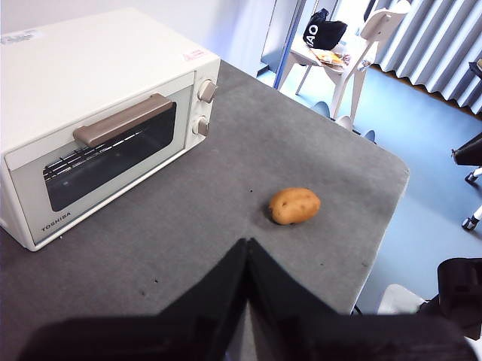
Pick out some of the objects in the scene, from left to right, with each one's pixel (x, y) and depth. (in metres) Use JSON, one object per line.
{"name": "white toaster oven", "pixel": [93, 107], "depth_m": 0.401}
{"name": "brown potato", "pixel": [291, 204], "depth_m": 0.580}
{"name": "black cloth bag", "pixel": [319, 33], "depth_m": 1.902}
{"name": "white chair", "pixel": [382, 23], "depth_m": 1.609}
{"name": "white chair", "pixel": [396, 299], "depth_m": 0.554}

